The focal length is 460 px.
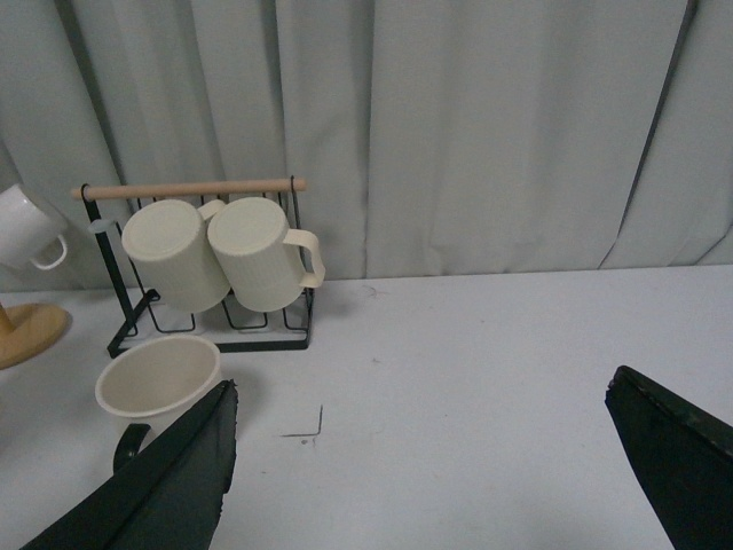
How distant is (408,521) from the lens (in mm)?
339

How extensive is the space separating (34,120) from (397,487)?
0.524 meters

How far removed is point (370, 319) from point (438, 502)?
0.248 meters

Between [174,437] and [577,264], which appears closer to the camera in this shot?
[174,437]

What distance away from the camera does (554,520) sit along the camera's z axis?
1.103 ft

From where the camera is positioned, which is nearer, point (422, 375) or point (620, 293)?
point (422, 375)

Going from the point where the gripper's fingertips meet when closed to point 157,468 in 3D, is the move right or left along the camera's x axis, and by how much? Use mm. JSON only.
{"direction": "left", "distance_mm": 43}

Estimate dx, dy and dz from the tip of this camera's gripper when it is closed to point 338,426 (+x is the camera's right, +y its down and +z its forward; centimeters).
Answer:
(-3.4, 11.2, 31.8)

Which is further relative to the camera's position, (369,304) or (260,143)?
(369,304)

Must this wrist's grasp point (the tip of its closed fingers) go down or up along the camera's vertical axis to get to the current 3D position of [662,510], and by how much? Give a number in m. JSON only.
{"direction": "down", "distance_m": 0.020}

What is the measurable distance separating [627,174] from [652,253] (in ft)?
0.482

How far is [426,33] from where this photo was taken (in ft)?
1.467

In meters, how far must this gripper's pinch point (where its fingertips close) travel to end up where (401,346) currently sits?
0.419

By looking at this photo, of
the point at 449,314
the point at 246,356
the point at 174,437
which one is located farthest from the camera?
the point at 449,314

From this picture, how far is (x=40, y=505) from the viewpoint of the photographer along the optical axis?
0.359 meters

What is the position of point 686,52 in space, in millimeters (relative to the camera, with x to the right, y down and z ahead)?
(325, -232, 459)

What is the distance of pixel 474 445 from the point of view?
1.302 feet

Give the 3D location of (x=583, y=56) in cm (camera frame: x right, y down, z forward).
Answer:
(22.2, -23.0, 46.3)

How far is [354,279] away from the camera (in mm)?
640

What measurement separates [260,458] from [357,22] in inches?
16.73

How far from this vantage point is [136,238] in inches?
16.62

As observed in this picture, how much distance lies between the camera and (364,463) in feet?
1.259

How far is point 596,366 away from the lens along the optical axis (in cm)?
47.7

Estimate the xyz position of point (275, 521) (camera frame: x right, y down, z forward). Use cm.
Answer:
(-6.9, 18.2, 34.2)

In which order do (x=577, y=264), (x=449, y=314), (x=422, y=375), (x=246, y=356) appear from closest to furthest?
(x=422, y=375) < (x=246, y=356) < (x=449, y=314) < (x=577, y=264)

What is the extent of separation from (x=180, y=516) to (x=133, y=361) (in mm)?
347

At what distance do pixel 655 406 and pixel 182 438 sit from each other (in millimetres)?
85
